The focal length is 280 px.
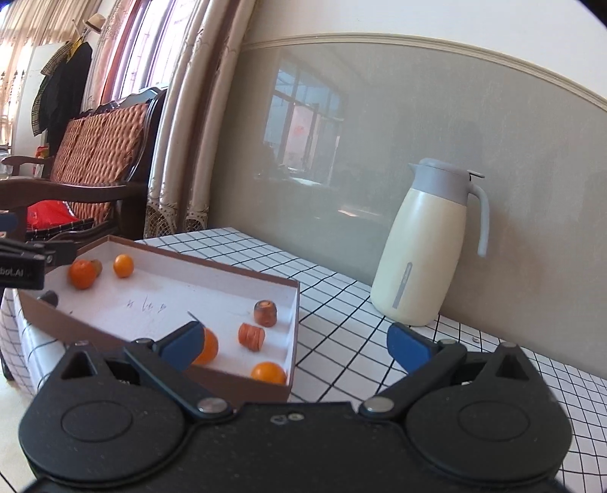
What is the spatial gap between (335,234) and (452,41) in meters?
0.535

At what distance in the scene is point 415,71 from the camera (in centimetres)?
47.1

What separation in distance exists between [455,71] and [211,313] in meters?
0.643

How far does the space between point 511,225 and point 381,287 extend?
29.5 cm

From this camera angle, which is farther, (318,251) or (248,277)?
(318,251)

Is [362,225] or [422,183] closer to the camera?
[422,183]

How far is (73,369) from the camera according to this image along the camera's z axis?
6.0 cm

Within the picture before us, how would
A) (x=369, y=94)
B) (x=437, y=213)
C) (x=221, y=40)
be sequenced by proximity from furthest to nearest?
1. (x=221, y=40)
2. (x=369, y=94)
3. (x=437, y=213)

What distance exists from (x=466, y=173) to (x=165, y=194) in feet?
2.330

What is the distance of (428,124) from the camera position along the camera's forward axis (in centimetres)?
48.4

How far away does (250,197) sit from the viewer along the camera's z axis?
0.745 metres

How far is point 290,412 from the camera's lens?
56mm

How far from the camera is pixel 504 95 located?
0.381m

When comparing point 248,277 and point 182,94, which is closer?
point 248,277

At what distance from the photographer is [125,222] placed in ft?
2.568

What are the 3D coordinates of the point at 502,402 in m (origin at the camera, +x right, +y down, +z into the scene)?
(0.050, 0.035, 0.049)

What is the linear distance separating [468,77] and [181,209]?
0.798 m

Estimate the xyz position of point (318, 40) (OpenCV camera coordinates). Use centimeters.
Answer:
(5.5, -55.6, 56.8)

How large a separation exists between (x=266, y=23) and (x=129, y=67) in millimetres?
1501

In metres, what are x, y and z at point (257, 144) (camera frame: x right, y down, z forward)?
(-0.108, -0.303, 0.712)

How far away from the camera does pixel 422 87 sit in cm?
47.1

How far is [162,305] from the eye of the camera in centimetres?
34.5

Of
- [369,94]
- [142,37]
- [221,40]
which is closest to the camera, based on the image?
[369,94]
